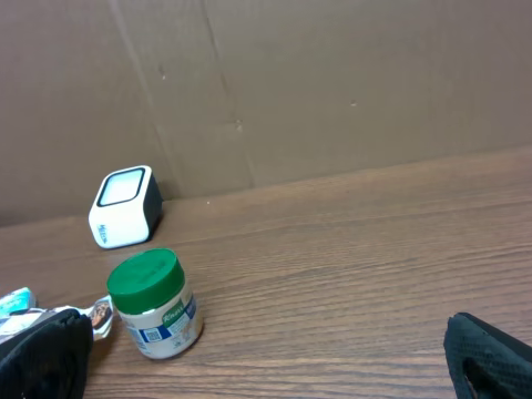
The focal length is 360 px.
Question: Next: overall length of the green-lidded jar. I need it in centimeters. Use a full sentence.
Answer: From one end to the other, the green-lidded jar is roughly 10.0 centimetres.

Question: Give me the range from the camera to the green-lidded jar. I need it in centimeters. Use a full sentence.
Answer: Measured from the camera, the green-lidded jar is 30.3 centimetres away.

